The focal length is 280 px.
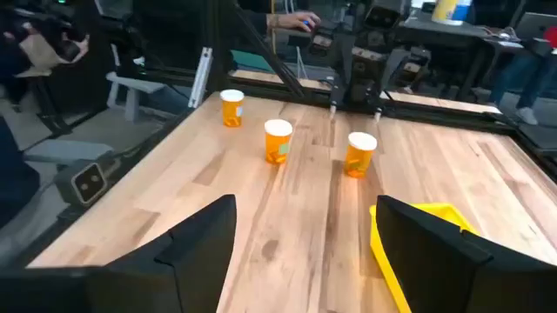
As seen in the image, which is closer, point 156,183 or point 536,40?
point 156,183

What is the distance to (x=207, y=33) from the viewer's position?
2.137 ft

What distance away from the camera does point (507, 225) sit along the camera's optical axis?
413 mm

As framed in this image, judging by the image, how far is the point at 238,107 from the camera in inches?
22.28

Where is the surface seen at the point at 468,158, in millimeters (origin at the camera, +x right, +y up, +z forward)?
(372, -2, 563)

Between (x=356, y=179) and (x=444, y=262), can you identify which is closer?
(x=444, y=262)

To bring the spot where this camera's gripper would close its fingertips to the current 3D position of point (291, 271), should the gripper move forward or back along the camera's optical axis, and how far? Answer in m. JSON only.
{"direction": "forward", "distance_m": 0.215}

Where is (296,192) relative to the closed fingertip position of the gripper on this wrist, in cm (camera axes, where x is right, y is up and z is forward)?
(0.9, -3.5, 32.8)

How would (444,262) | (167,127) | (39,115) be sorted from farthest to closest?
1. (39,115)
2. (167,127)
3. (444,262)

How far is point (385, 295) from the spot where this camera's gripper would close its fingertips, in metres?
0.261

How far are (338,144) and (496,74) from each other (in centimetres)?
286.1

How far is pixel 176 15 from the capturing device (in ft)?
2.360

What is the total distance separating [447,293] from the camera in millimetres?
67

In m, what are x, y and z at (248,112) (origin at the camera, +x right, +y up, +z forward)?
(-0.080, 0.104, 0.650)

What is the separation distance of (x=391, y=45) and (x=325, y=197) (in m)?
0.254

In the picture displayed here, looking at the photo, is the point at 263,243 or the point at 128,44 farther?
the point at 128,44

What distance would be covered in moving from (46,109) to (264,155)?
194.5cm

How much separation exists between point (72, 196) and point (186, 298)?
0.378 metres

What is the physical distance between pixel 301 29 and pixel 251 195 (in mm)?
929

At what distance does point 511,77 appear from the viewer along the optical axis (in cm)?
254.7

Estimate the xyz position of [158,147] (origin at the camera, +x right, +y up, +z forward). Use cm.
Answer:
(-22.4, 1.9, 50.7)

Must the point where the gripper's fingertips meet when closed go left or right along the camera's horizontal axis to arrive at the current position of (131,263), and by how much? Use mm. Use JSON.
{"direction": "left", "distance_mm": 43}

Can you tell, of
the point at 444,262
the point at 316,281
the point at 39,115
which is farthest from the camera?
the point at 39,115

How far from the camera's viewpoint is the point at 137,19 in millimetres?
707

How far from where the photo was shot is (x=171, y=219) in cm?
37.3

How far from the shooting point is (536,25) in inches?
77.75

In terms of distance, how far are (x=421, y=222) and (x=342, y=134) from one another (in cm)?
53.5
